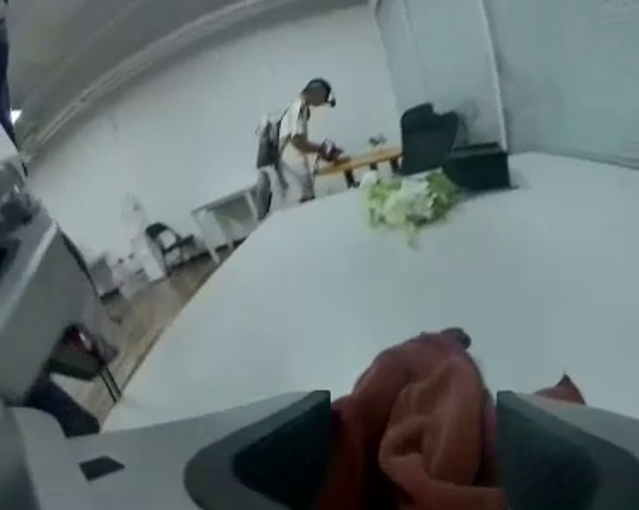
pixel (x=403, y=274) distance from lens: 290 millimetres
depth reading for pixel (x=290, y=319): 298 millimetres
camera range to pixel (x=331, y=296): 306 millimetres
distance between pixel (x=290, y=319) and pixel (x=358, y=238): 200 millimetres
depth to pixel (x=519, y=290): 190 millimetres
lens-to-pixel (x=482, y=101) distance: 1003 millimetres
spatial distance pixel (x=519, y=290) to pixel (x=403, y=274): 132 millimetres
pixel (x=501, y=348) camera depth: 149 millimetres
